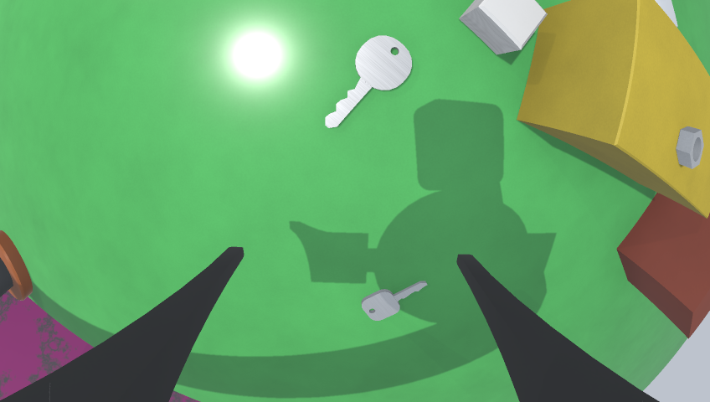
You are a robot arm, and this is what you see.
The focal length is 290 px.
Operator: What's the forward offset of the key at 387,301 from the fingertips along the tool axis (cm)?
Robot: 4.6 cm along the approach axis.
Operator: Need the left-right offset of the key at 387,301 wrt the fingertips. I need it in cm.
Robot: Probably 2.2 cm right.
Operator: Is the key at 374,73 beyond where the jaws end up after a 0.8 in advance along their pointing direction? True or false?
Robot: True
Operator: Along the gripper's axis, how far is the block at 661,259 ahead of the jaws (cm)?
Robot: 0.9 cm or so.
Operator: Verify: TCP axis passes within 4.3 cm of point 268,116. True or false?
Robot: False
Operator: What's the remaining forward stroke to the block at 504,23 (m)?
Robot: Something like 0.018 m.
